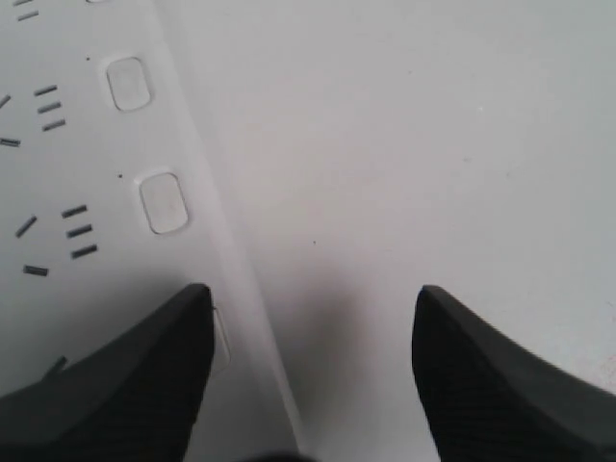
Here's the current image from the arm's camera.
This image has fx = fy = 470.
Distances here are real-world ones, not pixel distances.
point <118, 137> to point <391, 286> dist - 10cm
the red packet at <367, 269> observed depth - not found
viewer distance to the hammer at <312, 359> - hammer not found
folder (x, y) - no folder in this image
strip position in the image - <75, 212>
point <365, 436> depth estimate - 15cm
